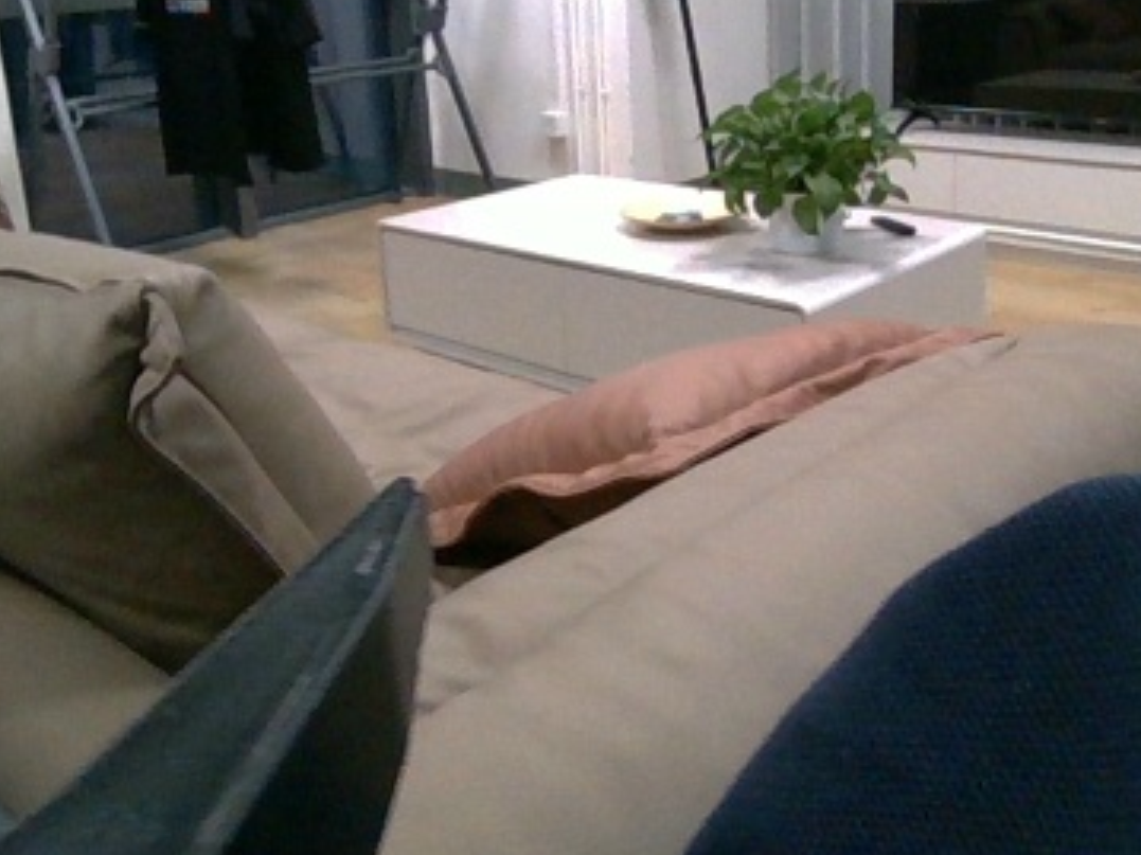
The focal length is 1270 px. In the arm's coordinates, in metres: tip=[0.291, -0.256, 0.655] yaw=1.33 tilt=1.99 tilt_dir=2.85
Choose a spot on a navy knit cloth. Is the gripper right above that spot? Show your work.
Navy knit cloth: pixel (1034, 783)
Going straight down, the gripper lands at: (794, 707)
Offset right in the picture ≈ 0.015 m
Offset up in the picture ≈ -0.015 m
Picture right, in the arm's axes = (cos(yaw), sin(yaw)) = (cos(1.33), sin(1.33)) = (0.238, 0.971)
Picture up, in the arm's axes = (-sin(yaw), cos(yaw)) = (-0.971, 0.238)
Move = offset right · picture right + offset up · picture up = 0.015 · (0.238, 0.971) + (-0.015) · (-0.971, 0.238) = (0.018, 0.011) m
Target = tip + move = (0.291, -0.256) + (0.018, 0.011) = (0.309, -0.245) m
Length of the move = √(0.018² + 0.011²) = 0.021 m
Lined up (within 0.02 m)? 0.021 ≥ 0.02, so no
